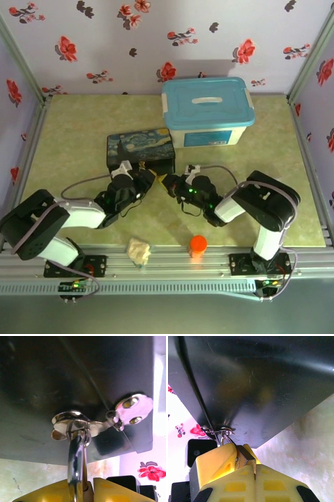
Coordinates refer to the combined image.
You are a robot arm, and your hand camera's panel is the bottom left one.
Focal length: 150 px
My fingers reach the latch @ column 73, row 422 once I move 0.2 inches to the left, 1.6 inches up and 0.1 inches back.
